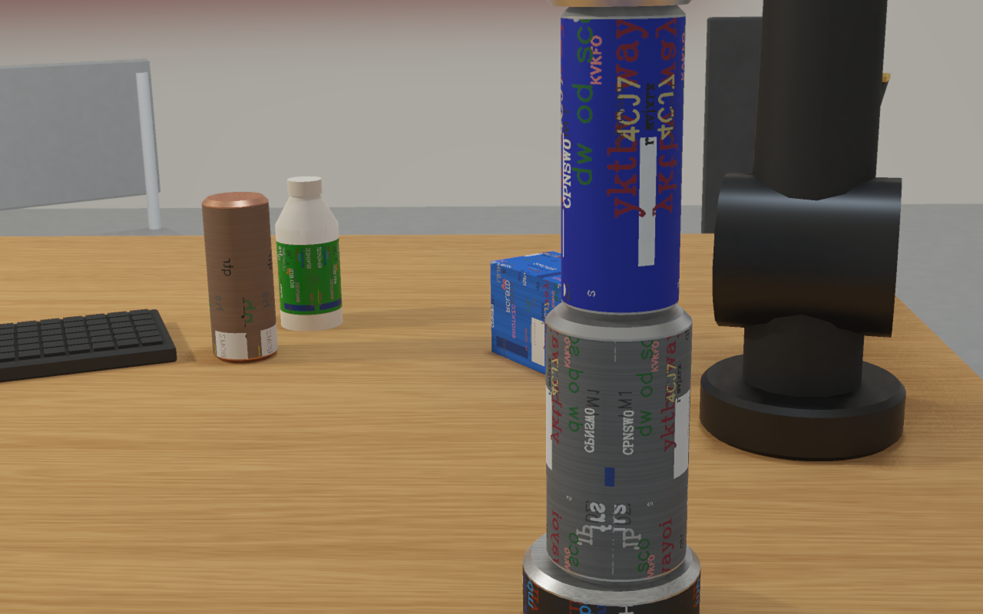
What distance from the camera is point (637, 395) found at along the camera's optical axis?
0.541 meters

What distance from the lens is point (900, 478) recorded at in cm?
77.1

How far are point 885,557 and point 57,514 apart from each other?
472 millimetres

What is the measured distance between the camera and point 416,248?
4.721ft

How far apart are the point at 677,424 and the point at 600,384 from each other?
0.042 meters

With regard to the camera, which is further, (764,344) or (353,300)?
(353,300)

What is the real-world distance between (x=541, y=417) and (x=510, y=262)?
0.567 ft

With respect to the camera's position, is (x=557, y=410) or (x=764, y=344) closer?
(x=557, y=410)

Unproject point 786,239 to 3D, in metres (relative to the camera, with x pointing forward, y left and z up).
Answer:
(0.784, -0.185, 0.043)

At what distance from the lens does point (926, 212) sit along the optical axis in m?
5.396

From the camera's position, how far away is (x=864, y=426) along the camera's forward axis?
0.794 m

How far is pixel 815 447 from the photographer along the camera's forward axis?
79.3 cm

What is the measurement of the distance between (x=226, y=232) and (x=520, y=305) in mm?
240

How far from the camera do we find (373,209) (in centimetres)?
565.0

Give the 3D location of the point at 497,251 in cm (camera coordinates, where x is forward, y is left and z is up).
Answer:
(141.7, -0.7, 6.3)

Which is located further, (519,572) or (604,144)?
(519,572)

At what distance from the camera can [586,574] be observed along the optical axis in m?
0.567
